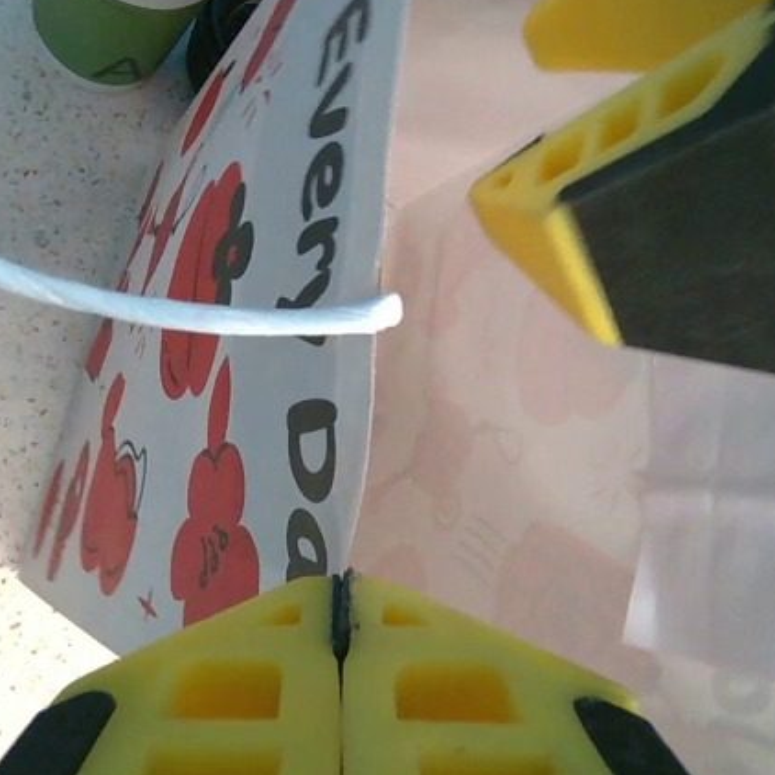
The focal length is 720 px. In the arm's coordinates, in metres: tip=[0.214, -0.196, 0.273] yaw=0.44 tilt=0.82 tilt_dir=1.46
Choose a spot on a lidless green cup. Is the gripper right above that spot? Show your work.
Lidless green cup: pixel (105, 24)
Going straight down, the gripper lands at: (230, 584)
Gap right in the image ~ -0.008 m
Gap up in the image ~ 0.206 m
Image right, in the arm's axes = (cos(yaw), sin(yaw)) = (cos(0.44), sin(0.44)) = (0.905, 0.426)
Image up, in the arm's axes = (-sin(yaw), cos(yaw)) = (-0.426, 0.905)
Move = gap right * image right + gap up * image up = -0.008 * (0.905, 0.426) + 0.206 * (-0.426, 0.905) = (-0.095, 0.183) m
Target = tip + move = (0.214, -0.196) + (-0.095, 0.183) = (0.119, -0.013) m
Length of the move = sqrt((-0.095)**2 + 0.183**2) = 0.206 m
Lined up (within 0.02 m)? 0.206 >= 0.02, so no
